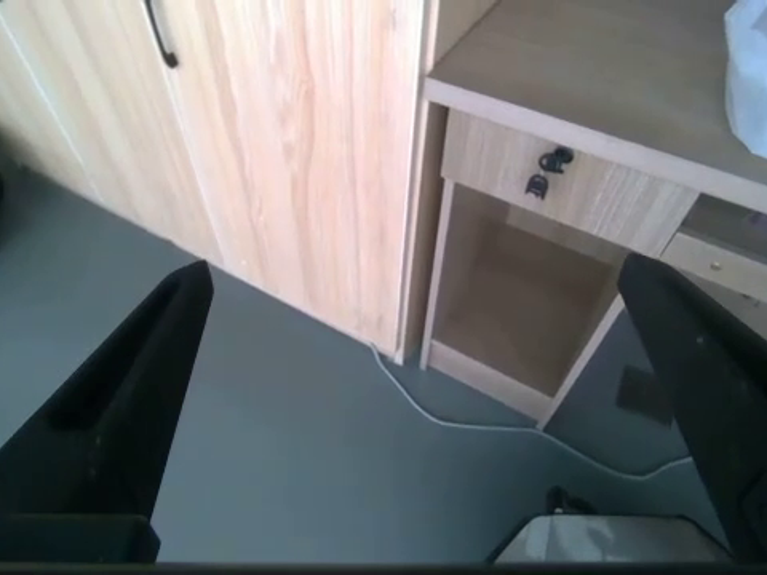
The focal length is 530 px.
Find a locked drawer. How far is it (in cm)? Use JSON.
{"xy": [593, 194], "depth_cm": 62.8}
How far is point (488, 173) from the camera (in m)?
0.679
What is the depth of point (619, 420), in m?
1.088
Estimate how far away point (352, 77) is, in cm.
66.7
